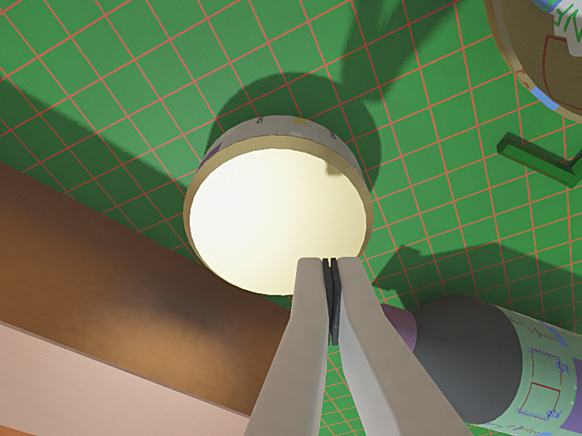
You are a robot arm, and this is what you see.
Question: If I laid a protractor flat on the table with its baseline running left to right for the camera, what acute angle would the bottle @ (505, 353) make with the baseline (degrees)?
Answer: 23

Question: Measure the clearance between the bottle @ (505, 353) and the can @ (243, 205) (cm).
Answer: 3.7

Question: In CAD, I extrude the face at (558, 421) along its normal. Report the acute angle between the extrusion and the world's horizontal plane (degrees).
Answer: 77

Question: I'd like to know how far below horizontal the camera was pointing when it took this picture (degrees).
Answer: 57

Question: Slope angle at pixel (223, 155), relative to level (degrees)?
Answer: 46

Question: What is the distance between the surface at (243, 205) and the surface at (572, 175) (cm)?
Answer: 15.9

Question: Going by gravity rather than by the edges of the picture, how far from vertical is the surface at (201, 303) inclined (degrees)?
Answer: 0

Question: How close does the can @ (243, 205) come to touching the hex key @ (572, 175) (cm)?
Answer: 6.4

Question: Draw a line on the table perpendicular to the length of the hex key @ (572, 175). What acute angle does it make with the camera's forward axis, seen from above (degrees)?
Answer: 23

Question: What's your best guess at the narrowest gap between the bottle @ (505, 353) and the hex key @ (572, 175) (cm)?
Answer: 7.2

